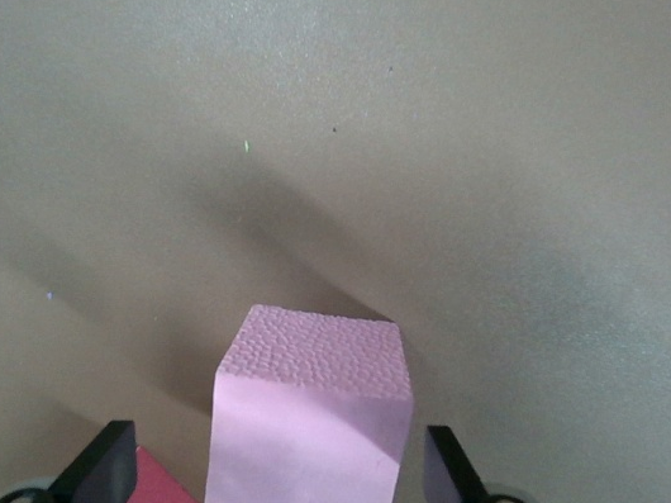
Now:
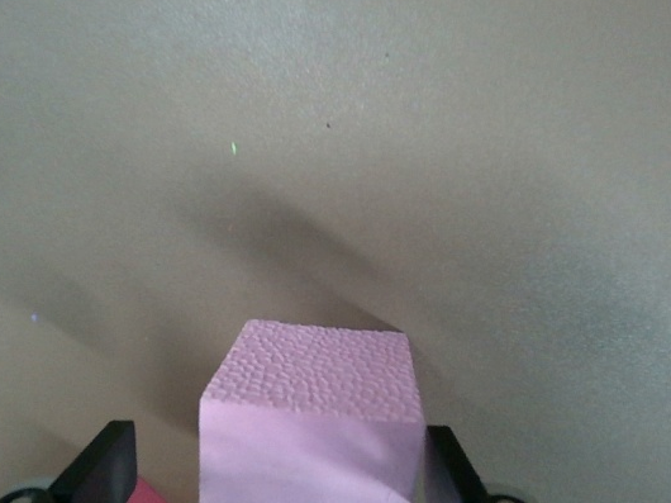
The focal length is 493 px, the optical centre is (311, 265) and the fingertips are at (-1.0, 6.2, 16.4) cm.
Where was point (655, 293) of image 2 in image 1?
[619, 294]
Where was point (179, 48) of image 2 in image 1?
[199, 51]
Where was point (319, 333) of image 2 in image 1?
[319, 320]
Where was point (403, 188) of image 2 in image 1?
[399, 190]
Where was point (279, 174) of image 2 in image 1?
[287, 172]
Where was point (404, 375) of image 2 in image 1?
[396, 360]
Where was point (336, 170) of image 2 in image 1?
[339, 171]
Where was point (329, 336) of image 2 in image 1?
[328, 323]
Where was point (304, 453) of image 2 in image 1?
[306, 424]
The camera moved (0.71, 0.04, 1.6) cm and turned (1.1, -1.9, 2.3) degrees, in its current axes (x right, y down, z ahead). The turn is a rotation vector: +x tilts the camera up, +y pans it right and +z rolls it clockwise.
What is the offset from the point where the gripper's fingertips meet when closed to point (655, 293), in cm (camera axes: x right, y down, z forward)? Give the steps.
In image 1: (619, 294)
Lens distortion: small
Corrected for the turn = (619, 294) rotated by (-1.1, 1.9, -2.3) degrees = (644, 291)
Shift in x = 644 − 655 = -11 px
Pixels from centre = 644 − 311 = 333 px
Depth = (focal length × move right − pixels from centre × move ahead) / shift = (493 × 0.71 − 333 × 1.6) / (-11) = (350.03 − 532.8) / (-11) = -182.77 / (-11) = 16.6 cm
Right of the camera = (x − centre x) × depth / focal length = (655 − 311) × 16.6 / 493 = 11.6 cm
Down from the camera = (y − centre y) × depth / focal length = (293 − 265) × 16.6 / 493 = 0.9 cm
From the fingertips = (right, down, depth) − fingertips = (11.6, 0.9, 16.6) − (-1.0, 6.2, 16.4) = (12.6, -5.3, 0.2) cm
Between the fingers? no
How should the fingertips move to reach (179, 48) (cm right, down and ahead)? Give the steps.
In image 1: (199, 51)
Lens distortion: small
Corrected for the turn = (199, 51) rotated by (-1.1, 1.9, -2.3) degrees = (209, 68)
Shift in x = 209 − 179 = 30 px
Pixels from centre = 209 − 311 = -102 px
Depth = (focal length × move right − pixels from centre × move ahead) / shift = (493 × 0.71 − (-102) × 1.6) / 30 = (350.03 − (-163.2)) / 30 = 513.23 / 30 = 17.1 cm
Right of the camera = (x − centre x) × depth / focal length = (179 − 311) × 17.1 / 493 = -4.6 cm
Down from the camera = (y − centre y) × depth / focal length = (48 − 265) × 17.1 / 493 = -7.5 cm
From the fingertips = (right, down, depth) − fingertips = (-4.6, -7.5, 17.1) − (-1.0, 6.2, 16.4) = (-3.6, -13.7, 0.7) cm
Between the fingers? no
